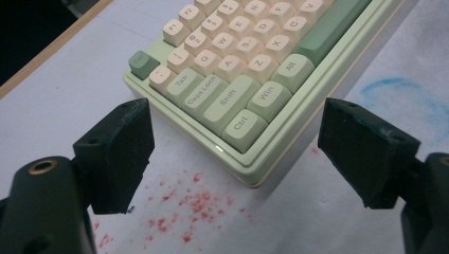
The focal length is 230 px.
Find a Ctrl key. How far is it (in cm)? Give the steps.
Position in the image: (245, 128)
Edges: (232, 145), (256, 114)
Apparent size = sqrt((256 - 232)^2 + (145 - 114)^2) = 39 px
True size: about 2.2 cm
Distance from the camera = focal length * true size / apparent size = 230 * 2.2 / 39 = 13.0 cm
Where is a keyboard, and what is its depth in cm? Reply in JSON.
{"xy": [241, 68], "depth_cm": 15.2}
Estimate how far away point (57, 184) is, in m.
0.061
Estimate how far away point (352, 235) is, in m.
0.110
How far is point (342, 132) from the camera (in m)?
0.089
